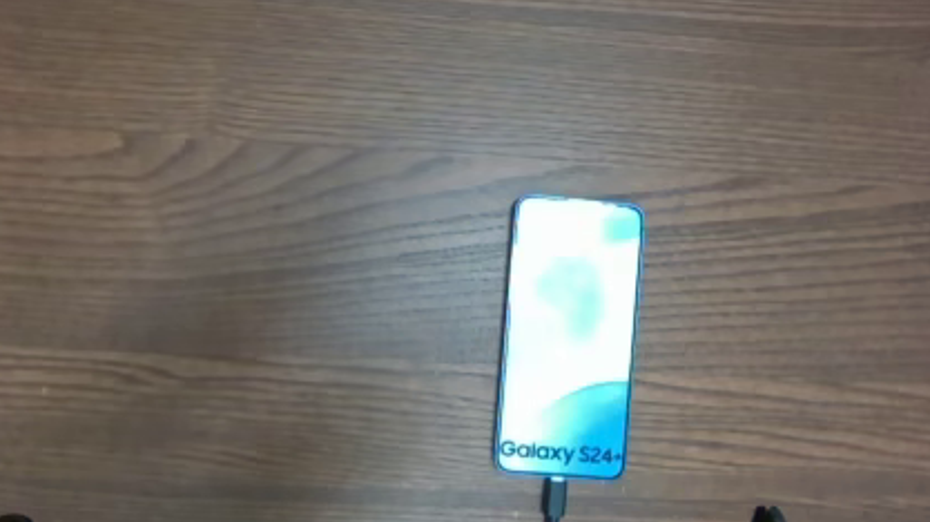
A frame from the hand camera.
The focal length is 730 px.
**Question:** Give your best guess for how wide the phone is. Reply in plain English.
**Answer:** The width of the phone is 75 millimetres.

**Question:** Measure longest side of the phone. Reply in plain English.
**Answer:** Judging from the image, the phone is about 158 millimetres long.

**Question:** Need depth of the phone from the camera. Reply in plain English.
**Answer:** The phone lies at roughly 413 millimetres from the camera.

